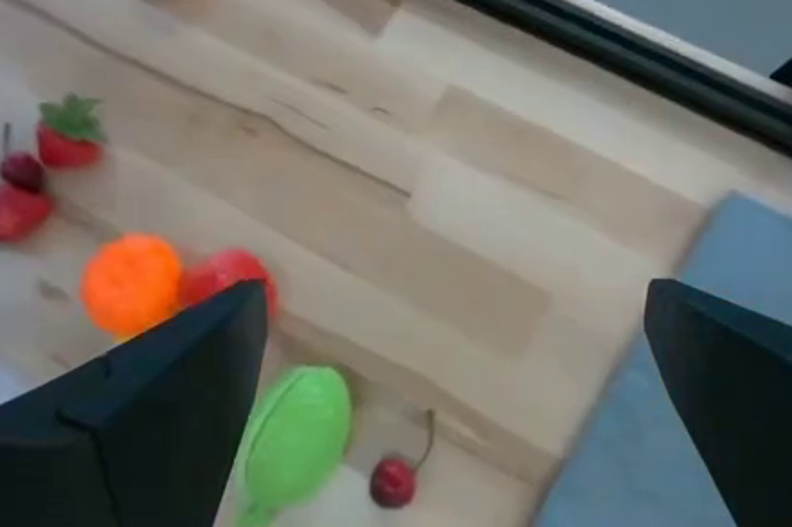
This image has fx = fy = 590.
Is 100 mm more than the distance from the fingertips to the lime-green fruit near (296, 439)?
no
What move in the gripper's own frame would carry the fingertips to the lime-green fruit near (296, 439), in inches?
left: 2.7 / down: 5.5 / forward: 4.6
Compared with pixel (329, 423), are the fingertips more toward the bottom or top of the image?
top
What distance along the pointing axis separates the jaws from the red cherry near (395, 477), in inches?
4.9
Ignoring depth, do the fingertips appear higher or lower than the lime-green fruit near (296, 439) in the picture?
higher
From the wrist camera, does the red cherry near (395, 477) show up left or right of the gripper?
left
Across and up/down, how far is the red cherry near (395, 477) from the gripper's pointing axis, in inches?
left: 0.9 / down: 6.7
